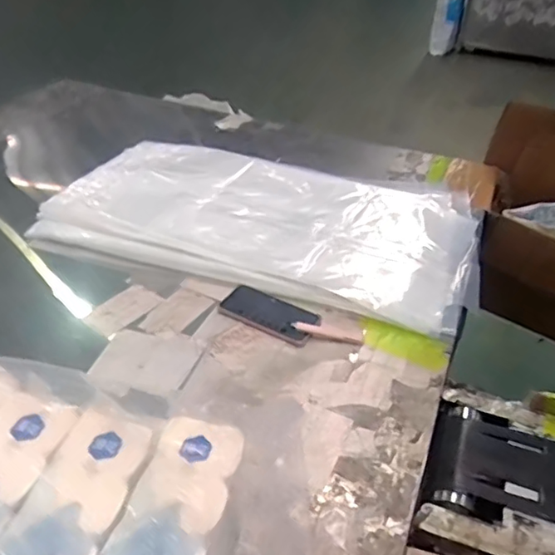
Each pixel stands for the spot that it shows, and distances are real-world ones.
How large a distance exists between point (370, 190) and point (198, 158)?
0.41 m

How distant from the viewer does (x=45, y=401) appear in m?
0.62

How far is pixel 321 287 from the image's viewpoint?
97.7 centimetres

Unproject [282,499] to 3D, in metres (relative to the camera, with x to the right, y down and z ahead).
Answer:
(0.006, 0.272, 0.685)

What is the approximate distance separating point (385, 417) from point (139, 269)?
0.49m

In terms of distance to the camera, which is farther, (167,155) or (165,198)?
(167,155)

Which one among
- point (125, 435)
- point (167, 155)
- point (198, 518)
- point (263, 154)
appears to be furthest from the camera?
point (263, 154)

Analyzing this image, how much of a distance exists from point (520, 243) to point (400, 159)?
36.7 centimetres

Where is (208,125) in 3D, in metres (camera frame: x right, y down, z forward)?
(-0.191, -0.419, 1.539)

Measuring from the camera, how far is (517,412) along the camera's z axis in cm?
79.9

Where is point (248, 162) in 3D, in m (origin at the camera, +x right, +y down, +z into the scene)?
(-0.066, -0.259, 1.261)

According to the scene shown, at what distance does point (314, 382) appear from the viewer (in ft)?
2.73

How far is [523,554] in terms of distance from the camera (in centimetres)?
63.5

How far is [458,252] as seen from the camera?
113.0 centimetres

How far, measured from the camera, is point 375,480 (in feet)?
2.33

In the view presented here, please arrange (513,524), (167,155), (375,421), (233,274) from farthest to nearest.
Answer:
(167,155) > (233,274) > (375,421) > (513,524)

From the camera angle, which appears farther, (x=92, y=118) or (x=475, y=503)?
(x=92, y=118)

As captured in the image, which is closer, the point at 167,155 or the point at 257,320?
the point at 257,320

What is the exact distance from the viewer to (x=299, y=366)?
85.7 cm

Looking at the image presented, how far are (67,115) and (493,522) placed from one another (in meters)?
1.49

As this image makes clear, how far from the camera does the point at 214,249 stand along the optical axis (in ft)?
3.51

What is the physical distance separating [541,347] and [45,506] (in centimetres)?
162.4

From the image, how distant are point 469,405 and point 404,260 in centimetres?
33.6
